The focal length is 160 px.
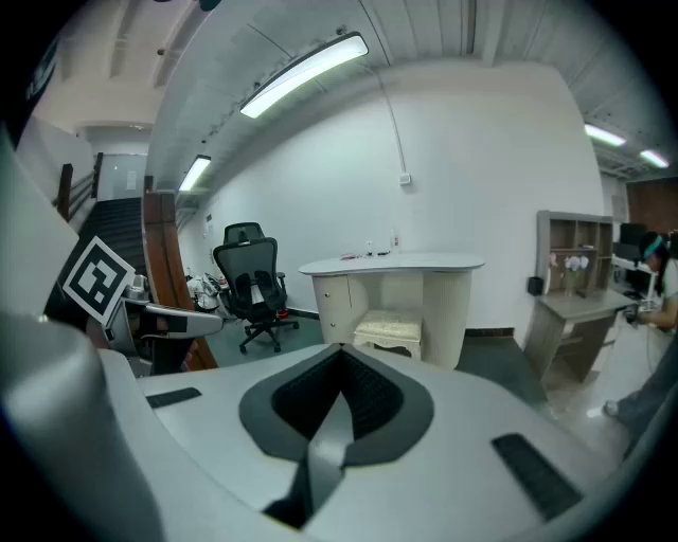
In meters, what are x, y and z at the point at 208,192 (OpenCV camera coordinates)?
(-2.776, -1.608, 2.623)

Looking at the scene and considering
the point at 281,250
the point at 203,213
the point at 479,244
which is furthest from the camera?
the point at 203,213

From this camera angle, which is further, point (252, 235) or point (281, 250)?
point (281, 250)

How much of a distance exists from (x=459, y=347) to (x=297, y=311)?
171.1 centimetres

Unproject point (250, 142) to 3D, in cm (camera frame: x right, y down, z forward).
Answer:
(-131.2, -185.2, 180.9)

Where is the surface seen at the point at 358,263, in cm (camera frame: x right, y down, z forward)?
(12.2, -3.4, 103.5)

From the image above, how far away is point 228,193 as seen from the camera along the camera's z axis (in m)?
2.23

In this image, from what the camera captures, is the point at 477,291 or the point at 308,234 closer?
the point at 477,291

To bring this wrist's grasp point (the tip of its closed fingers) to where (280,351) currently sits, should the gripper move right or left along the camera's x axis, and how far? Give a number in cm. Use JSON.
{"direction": "left", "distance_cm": 53.2}

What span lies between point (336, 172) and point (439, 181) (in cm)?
87.9

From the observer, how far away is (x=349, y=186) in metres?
1.32

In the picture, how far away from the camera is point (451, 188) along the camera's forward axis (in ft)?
3.17

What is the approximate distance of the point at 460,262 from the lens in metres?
0.72

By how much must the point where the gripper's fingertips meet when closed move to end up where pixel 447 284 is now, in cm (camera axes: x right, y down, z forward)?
(56.3, 3.0, 62.8)

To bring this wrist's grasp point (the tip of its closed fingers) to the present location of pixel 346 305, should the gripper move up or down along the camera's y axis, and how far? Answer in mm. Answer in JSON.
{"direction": "down", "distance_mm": 183}

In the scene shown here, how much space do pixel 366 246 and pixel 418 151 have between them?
2.903 feet

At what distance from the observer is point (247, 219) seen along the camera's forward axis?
2.07 metres

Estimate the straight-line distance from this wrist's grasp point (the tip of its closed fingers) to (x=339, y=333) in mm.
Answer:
1011

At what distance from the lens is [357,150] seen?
1.22 meters

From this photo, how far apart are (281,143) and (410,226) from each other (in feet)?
5.75

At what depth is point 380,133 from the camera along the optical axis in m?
1.09

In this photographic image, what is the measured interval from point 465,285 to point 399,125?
4.296 ft

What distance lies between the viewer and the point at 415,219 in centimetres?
113.6

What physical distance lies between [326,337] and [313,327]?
59.5 centimetres

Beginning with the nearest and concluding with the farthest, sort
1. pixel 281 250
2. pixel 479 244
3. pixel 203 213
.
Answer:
pixel 479 244 → pixel 281 250 → pixel 203 213

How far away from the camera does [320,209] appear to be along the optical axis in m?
1.49
